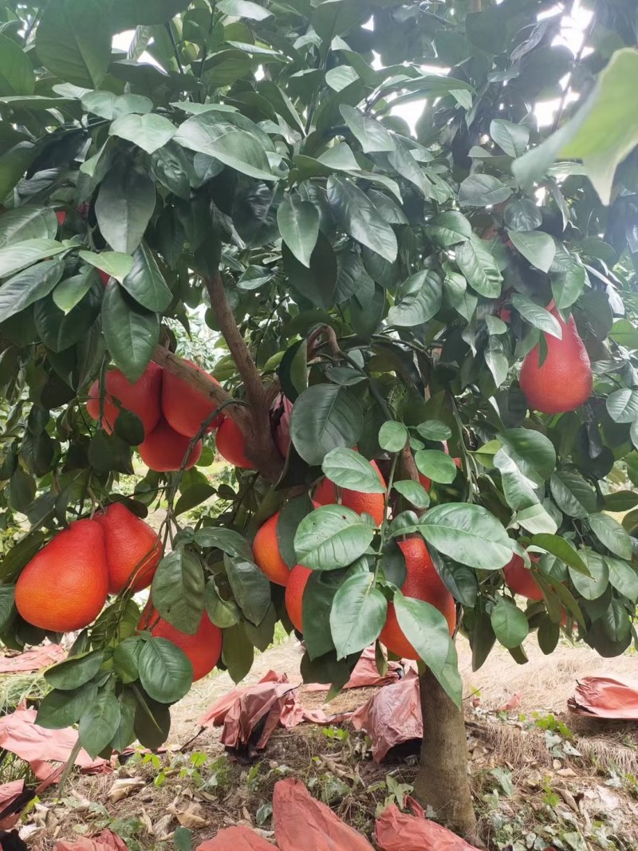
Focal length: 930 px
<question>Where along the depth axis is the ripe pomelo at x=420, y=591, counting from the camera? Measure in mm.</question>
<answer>Seen from the camera, the ripe pomelo at x=420, y=591 lies at a depth of 1165 millimeters.</answer>
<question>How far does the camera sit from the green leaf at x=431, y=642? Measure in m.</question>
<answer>The green leaf at x=431, y=642 sits 0.974 meters from the camera.</answer>
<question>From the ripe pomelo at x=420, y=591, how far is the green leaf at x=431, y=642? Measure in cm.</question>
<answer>The distance separating the ripe pomelo at x=420, y=591 and the green leaf at x=431, y=642 is roughly 19.3 centimeters.</answer>
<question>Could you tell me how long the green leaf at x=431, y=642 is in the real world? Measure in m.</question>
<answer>At its longest, the green leaf at x=431, y=642 measures roughly 0.137 meters.</answer>
